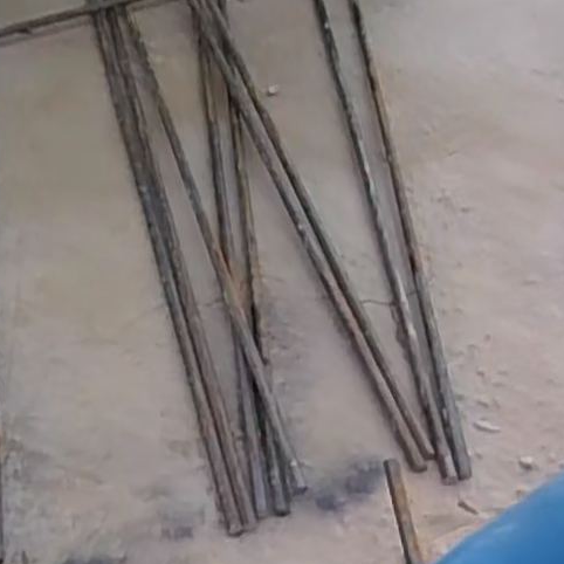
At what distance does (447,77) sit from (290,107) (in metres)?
0.23

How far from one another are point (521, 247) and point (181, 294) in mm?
362

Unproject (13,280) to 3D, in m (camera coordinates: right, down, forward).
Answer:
(-0.256, -0.002, 0.846)

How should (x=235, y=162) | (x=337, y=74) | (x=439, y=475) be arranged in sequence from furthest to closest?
(x=337, y=74) → (x=235, y=162) → (x=439, y=475)

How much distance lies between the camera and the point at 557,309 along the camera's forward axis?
87.6 centimetres

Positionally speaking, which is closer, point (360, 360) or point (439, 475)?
point (439, 475)

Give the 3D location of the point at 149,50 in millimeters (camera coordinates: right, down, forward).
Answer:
(-174, -302, 1154)

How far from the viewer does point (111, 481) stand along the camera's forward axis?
70.4cm

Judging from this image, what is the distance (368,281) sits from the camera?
2.874ft

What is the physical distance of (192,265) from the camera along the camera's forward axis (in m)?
0.87

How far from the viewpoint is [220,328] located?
815mm

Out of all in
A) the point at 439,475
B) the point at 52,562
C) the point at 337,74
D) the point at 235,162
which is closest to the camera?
the point at 52,562

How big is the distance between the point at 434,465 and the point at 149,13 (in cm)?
77.2

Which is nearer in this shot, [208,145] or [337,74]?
[208,145]

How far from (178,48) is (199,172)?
0.972 ft

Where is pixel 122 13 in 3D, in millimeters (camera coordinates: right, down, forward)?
(-219, -368, 1207)

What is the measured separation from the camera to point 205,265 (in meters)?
0.87

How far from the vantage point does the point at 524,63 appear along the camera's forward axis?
1.18m

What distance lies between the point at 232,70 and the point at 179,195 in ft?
0.83

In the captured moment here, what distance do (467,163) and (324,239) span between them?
22.0 centimetres

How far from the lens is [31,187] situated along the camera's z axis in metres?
0.94

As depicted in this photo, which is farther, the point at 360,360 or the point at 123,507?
the point at 360,360

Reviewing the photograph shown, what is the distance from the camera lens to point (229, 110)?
1044mm
